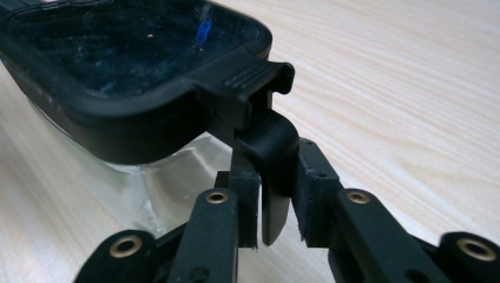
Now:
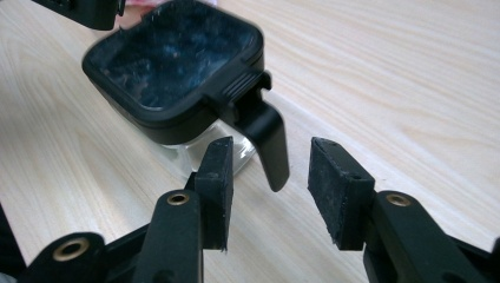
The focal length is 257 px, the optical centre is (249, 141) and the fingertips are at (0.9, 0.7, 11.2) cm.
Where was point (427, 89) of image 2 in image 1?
[421, 120]
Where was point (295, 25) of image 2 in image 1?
[277, 46]
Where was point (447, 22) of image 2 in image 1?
[430, 56]
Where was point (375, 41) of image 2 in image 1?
[362, 69]
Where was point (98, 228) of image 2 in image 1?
out of view
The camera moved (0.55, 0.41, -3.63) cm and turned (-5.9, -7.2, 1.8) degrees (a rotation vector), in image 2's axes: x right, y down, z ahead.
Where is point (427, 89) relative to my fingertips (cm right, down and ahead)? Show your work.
In image 1: (421, 120)
Lens distortion: small
Corrected for the turn = (421, 120) rotated by (5.9, 7.2, -1.8) degrees = (474, 83)
Shift in x = 474 - 427 = 47 px
Pixels from centre = 474 - 249 = 225 px
Depth = (focal length * move right - pixels from centre * move ahead) / shift = (257 * 0.55 - 225 * (-3.63)) / 47 = (141.35 - (-816.75)) / 47 = 958.1 / 47 = 20.4 cm
Right of the camera: about 14.3 cm
Down from the camera: about -4.2 cm
Offset = (right, down, depth) - fingertips = (14.3, -4.2, 20.4) - (0.9, 0.7, 11.2) = (13.4, -4.9, 9.2) cm
Is that point where the fingertips would close? no
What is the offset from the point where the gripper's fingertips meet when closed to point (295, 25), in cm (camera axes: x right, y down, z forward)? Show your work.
In image 1: (277, 46)
Lens distortion: small
Corrected for the turn = (277, 46) rotated by (5.9, 7.2, -1.8) degrees = (309, 11)
Shift in x = 309 - 295 = 14 px
Pixels from centre = 309 - 249 = 60 px
Depth = (focal length * move right - pixels from centre * move ahead) / shift = (257 * 0.55 - 60 * (-3.63)) / 14 = (141.35 - (-217.8)) / 14 = 359.15 / 14 = 25.7 cm
Right of the camera = (x - centre x) * depth / focal length = (295 - 249) * 25.7 / 257 = 4.6 cm
Down from the camera = (y - centre y) * depth / focal length = (25 - 141) * 25.7 / 257 = -11.6 cm
Offset = (right, down, depth) - fingertips = (4.6, -11.6, 25.7) - (0.9, 0.7, 11.2) = (3.7, -12.3, 14.5) cm
Is that point where the fingertips would close? no
